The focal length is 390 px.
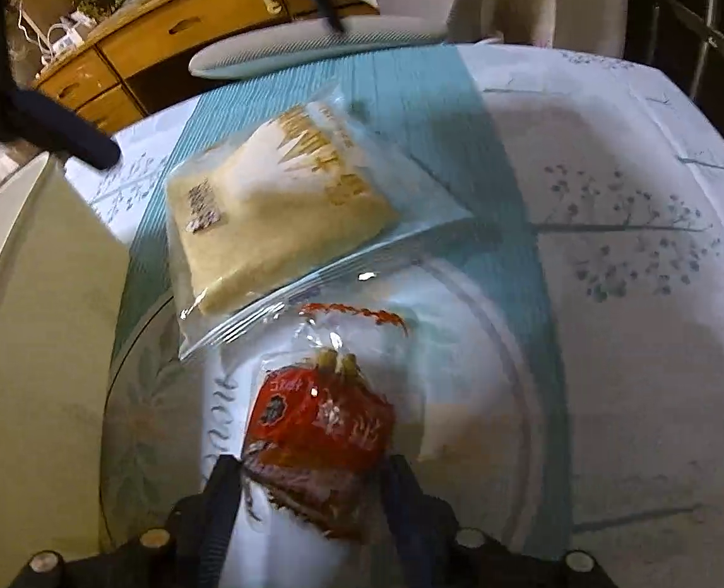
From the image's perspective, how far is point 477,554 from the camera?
6.4 cm

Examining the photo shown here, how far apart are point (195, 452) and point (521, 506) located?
132mm

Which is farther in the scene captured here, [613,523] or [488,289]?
[488,289]

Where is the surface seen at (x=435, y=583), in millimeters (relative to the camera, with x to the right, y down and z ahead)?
(16, 54, 58)

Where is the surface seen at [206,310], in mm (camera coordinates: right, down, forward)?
(-67, 6, 160)

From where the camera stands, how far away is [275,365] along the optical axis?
0.157 meters

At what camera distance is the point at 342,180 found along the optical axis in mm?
170

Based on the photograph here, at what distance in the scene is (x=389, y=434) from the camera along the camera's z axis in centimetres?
11.8

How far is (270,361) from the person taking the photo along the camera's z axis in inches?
6.22

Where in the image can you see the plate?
(499, 334)

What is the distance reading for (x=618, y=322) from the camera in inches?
5.53

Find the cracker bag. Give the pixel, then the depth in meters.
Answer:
(284, 214), 0.166 meters

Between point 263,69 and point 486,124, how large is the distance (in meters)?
0.203

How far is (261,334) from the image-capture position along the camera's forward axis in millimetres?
166

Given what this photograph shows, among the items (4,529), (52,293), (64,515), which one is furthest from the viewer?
(52,293)

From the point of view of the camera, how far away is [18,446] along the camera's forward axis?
0.311ft

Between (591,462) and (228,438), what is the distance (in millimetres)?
145

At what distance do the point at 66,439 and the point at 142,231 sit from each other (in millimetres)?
147

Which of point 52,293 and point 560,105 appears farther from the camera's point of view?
point 560,105

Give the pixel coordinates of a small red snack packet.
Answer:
(319,428)
